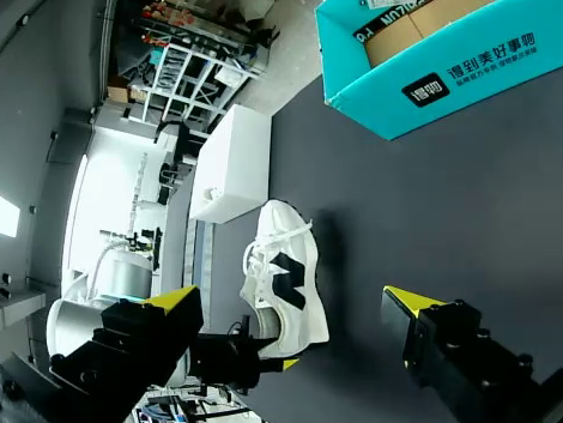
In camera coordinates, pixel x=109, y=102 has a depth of 3.8 meters.
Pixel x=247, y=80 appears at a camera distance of 3.6 meters.
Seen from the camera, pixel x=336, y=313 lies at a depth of 0.4 meters.
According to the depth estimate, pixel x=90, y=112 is 3.6 meters from the camera.
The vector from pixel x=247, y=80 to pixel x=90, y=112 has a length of 3.2 meters.
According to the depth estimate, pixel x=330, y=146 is 0.5 meters from the camera.
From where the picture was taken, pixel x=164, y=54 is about 2.7 meters away.
